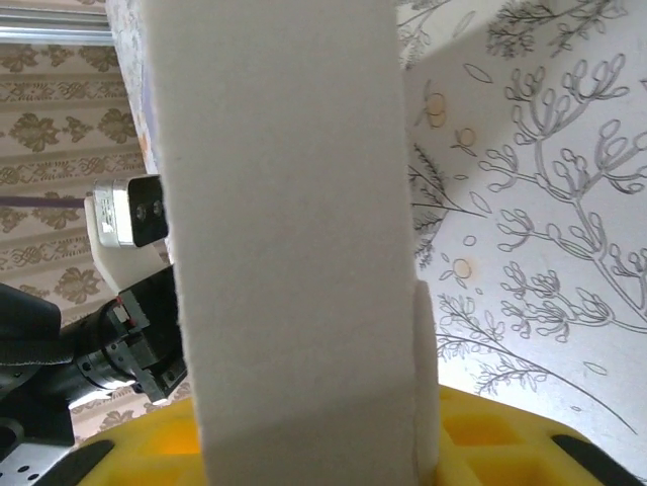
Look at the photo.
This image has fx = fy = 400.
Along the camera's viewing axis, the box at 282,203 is 0.050 m out.
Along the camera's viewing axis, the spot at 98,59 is 0.753 m out.
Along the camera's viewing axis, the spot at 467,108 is 0.149 m out.
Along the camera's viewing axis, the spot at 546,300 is 0.142 m out.
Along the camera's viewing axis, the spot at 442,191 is 0.169 m out.
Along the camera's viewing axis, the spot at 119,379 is 0.251 m out.
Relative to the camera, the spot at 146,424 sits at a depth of 0.068 m.
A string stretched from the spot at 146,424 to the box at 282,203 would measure 0.048 m.
